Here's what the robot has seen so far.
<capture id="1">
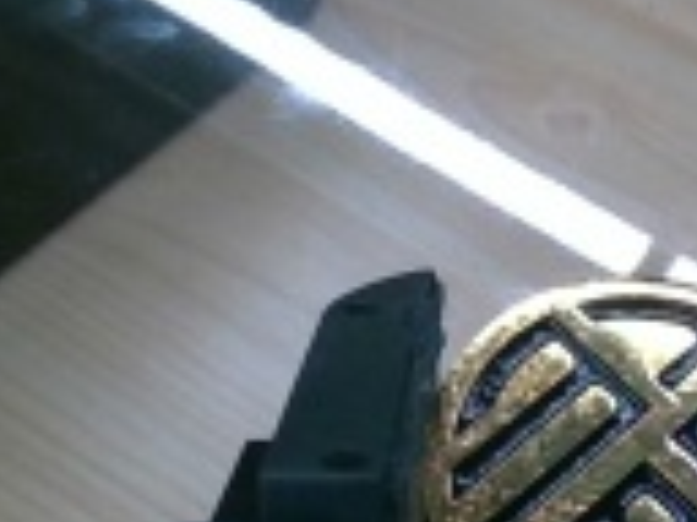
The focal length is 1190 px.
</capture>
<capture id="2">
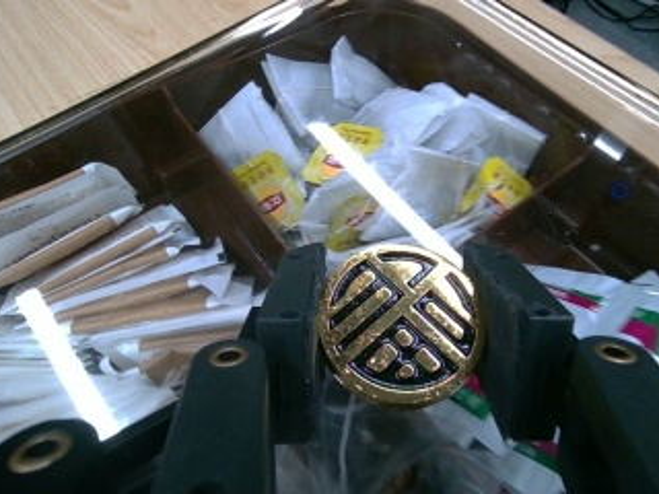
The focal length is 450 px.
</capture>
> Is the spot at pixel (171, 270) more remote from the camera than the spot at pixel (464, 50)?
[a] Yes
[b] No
b
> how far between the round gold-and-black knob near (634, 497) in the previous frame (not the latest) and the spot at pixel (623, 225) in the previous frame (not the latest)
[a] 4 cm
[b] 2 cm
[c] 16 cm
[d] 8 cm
c
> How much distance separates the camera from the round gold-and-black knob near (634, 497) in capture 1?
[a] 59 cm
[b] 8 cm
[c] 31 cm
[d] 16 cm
b
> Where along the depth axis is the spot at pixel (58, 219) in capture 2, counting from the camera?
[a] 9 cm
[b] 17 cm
b
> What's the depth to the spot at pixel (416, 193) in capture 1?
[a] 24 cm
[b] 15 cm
a
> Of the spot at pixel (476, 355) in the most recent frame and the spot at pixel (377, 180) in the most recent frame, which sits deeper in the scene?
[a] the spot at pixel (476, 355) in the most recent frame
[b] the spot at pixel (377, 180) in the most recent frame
b
